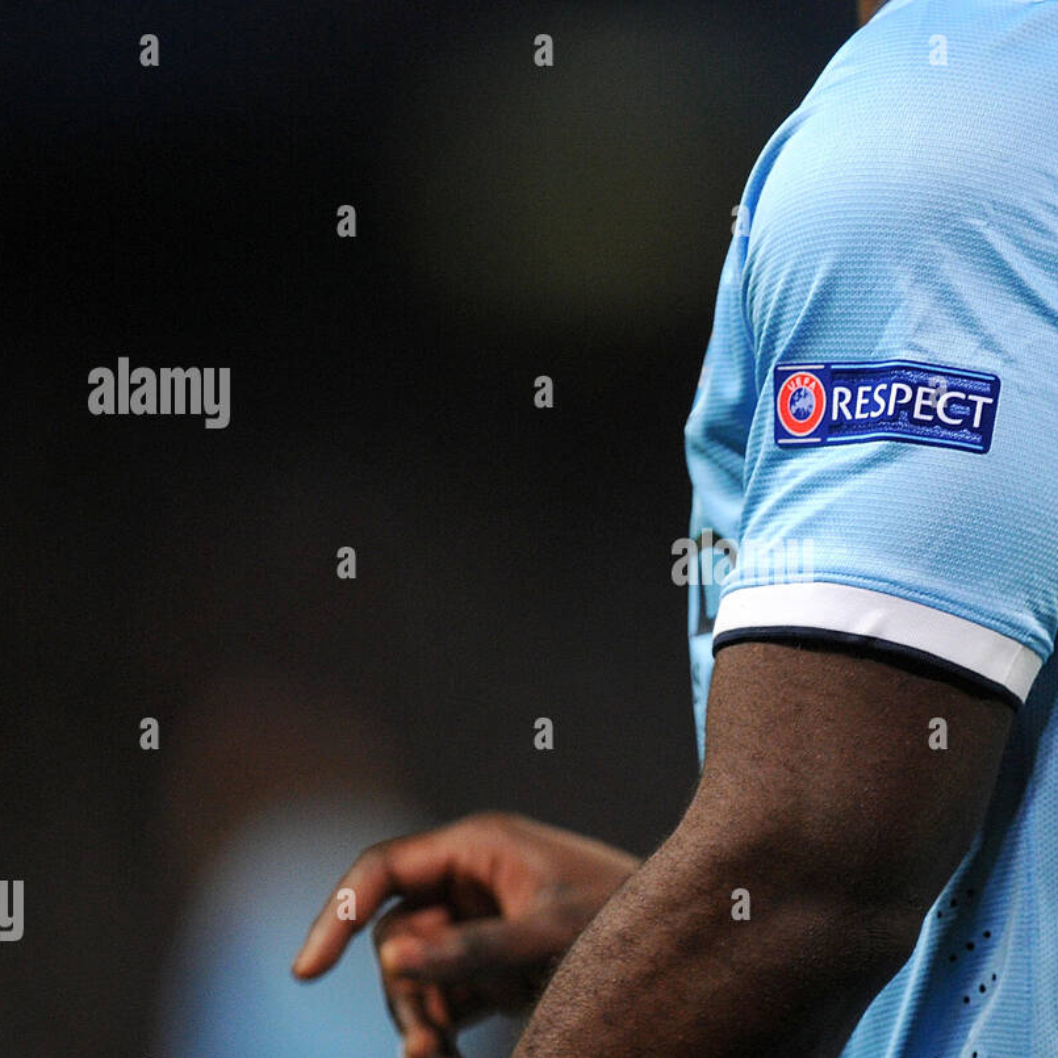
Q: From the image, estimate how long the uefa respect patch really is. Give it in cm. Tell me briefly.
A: 8.5 centimeters or so.
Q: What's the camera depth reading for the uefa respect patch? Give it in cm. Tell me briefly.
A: Its depth is about 89.2 centimeters.
